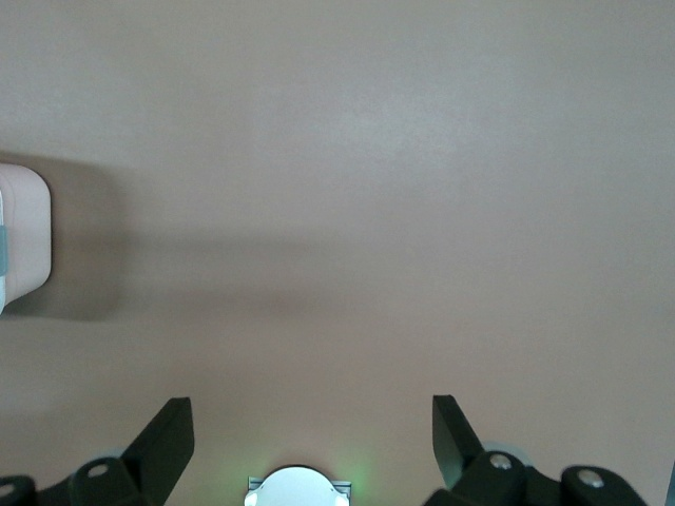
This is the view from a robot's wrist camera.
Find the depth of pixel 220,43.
It's roughly 590 mm from the lens.
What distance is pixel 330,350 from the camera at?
It's about 683 mm away.
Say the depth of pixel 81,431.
712 mm from the camera.
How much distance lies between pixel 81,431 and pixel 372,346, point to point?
I get 535 mm.
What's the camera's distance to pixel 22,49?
I'd say 590 mm.
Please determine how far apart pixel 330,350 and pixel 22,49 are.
Straight line: 648 mm.
